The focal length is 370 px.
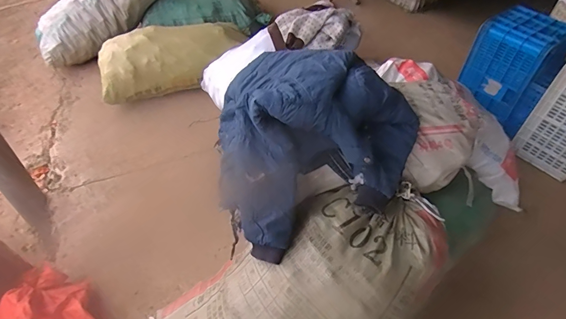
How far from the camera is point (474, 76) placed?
1870mm

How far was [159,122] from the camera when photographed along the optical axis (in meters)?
1.939

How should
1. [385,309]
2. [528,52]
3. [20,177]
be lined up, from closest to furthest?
[385,309], [20,177], [528,52]

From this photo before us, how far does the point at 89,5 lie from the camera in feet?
6.721

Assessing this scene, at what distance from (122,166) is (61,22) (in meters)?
1.088

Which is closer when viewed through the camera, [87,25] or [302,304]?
[302,304]

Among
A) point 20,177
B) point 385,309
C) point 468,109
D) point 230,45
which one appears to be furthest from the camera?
point 230,45

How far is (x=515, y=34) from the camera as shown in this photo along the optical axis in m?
1.676

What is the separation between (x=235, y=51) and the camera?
184.9cm

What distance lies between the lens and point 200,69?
79.66 inches

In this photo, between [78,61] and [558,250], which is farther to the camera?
[78,61]

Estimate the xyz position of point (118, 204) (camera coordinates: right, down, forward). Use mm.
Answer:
(-707, 194, 1574)

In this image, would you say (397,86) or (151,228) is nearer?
(397,86)

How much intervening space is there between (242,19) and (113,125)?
98.5 centimetres

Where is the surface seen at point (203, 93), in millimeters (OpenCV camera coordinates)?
(-448, -371, 2057)

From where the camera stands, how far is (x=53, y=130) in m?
1.825

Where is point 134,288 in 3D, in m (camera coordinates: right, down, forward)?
(-0.544, 0.471, 1.342)

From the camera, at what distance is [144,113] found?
1.962 meters

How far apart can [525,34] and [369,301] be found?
150.6 cm

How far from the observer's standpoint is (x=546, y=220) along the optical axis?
1.793 metres

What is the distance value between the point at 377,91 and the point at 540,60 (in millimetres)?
1140

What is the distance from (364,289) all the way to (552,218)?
1.444m

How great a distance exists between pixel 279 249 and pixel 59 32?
6.670 feet
